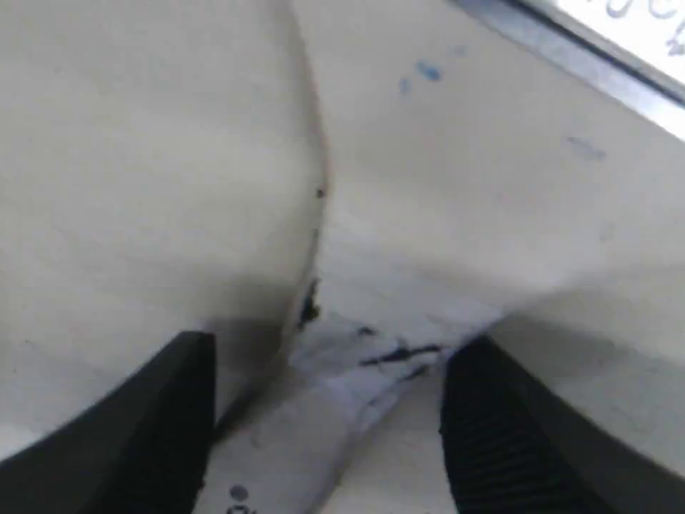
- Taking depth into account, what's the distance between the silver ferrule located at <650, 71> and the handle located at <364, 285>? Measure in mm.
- 53 millimetres.
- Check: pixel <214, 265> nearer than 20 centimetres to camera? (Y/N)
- Y.
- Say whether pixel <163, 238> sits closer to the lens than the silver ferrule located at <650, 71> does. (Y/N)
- N.
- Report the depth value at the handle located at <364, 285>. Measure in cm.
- 11 centimetres.
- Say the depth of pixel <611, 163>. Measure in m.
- 0.10 metres.
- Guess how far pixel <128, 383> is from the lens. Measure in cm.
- 9 centimetres.
